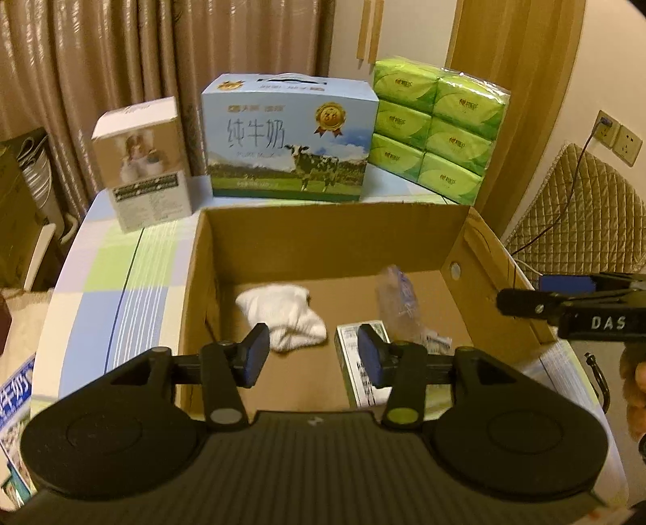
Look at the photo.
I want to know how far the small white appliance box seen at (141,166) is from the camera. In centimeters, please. 38.8 cm
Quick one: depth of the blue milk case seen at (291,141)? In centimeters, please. 46.2 cm
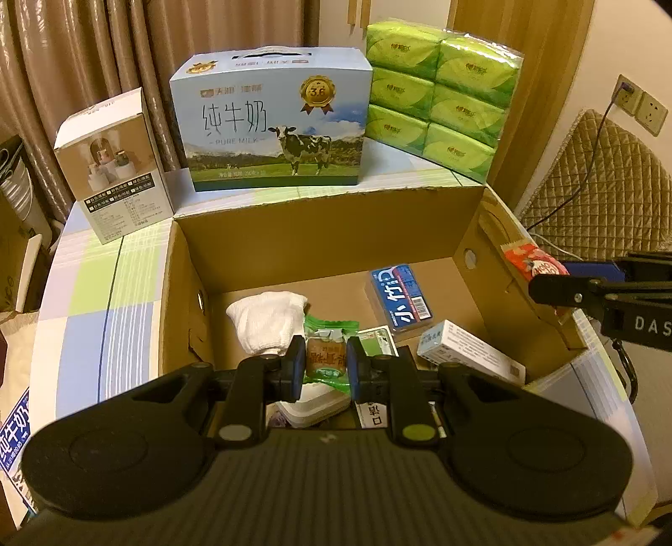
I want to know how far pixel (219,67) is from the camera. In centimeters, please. 34.4 cm
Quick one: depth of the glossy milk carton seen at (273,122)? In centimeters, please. 40.6 cm
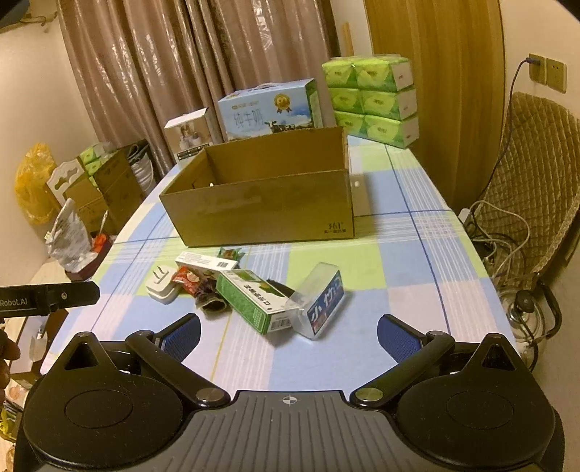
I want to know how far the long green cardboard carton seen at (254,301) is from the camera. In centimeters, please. 32.4 cm
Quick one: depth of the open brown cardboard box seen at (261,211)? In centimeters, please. 44.3 cm
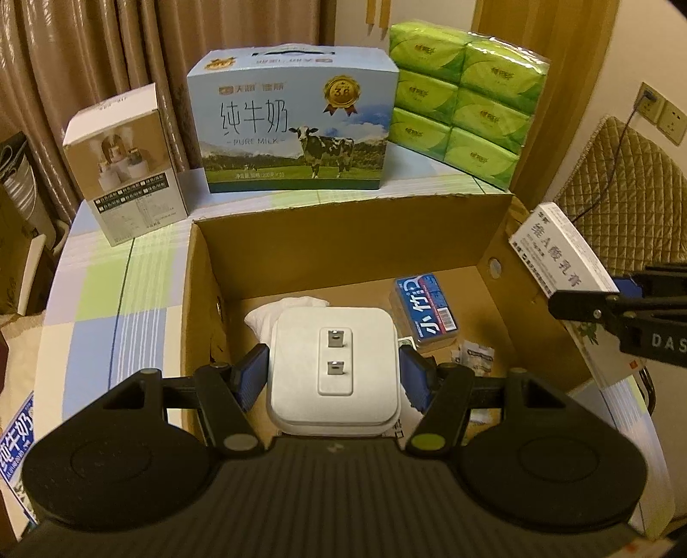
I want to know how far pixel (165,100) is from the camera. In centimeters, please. 100.6 cm
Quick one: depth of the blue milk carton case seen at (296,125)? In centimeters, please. 40.2 cm
